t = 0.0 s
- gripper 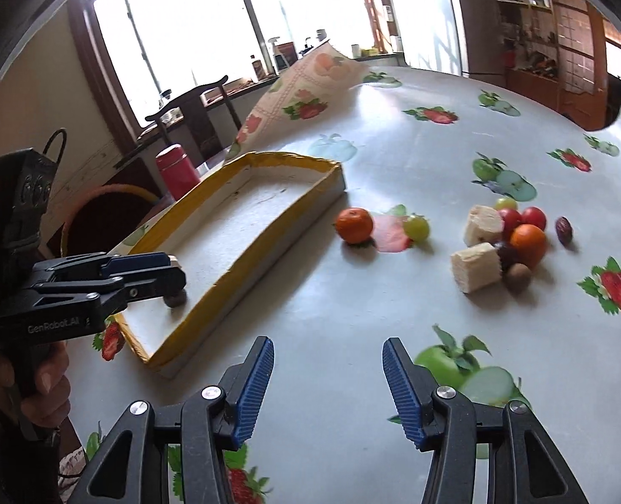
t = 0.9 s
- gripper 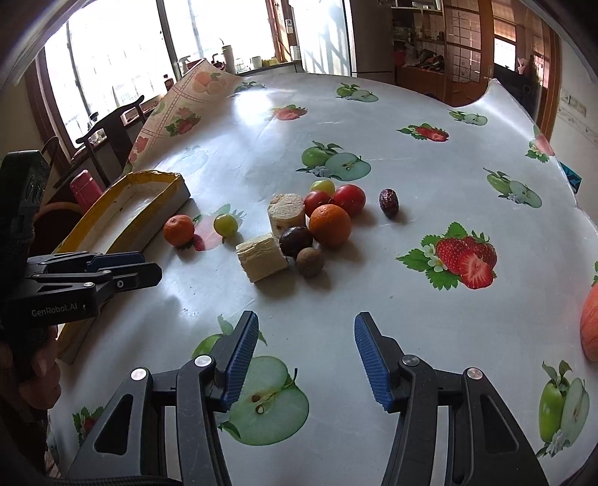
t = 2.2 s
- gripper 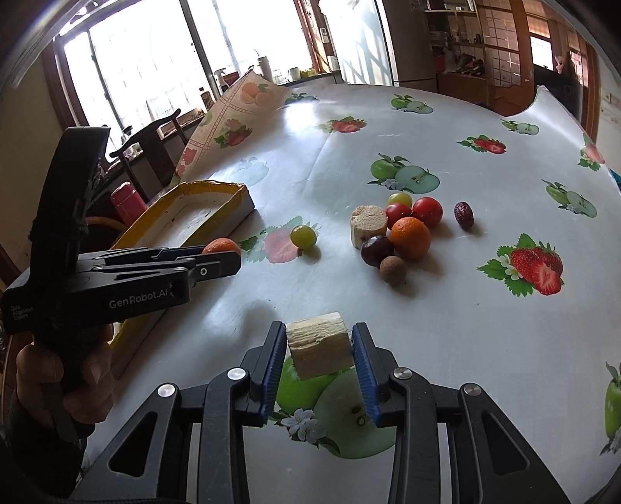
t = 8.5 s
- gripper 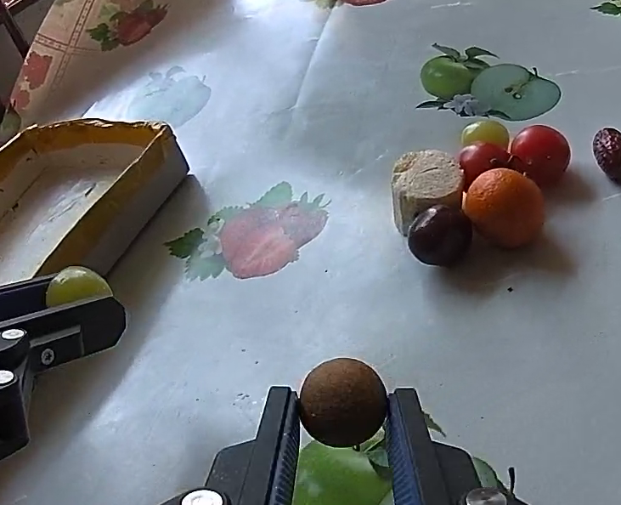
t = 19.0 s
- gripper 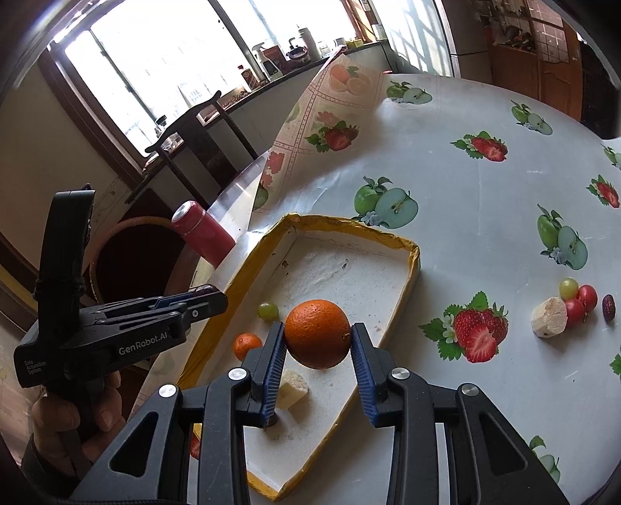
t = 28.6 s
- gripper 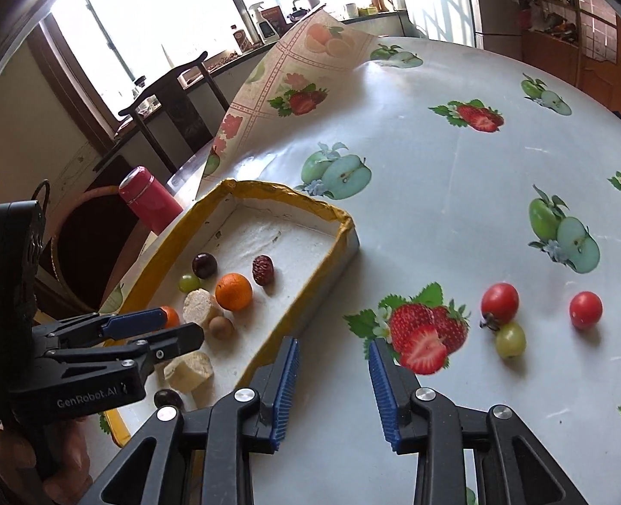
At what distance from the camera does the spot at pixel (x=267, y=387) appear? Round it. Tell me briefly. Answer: Depth: 8 centimeters.
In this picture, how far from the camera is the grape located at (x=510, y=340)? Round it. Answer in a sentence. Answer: That's 13 centimeters.
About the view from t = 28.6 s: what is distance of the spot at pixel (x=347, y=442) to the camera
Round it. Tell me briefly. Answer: Depth: 15 centimeters.
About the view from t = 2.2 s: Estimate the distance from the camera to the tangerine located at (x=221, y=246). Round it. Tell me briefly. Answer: Roughly 18 centimeters.
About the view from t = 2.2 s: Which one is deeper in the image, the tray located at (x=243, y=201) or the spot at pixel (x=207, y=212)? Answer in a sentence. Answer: The farther one is the spot at pixel (x=207, y=212).
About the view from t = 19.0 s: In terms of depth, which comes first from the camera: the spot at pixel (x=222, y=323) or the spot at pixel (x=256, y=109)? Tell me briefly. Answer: Closer: the spot at pixel (x=222, y=323)
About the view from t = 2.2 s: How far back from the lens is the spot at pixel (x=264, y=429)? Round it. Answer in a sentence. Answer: The depth is 12 centimeters.
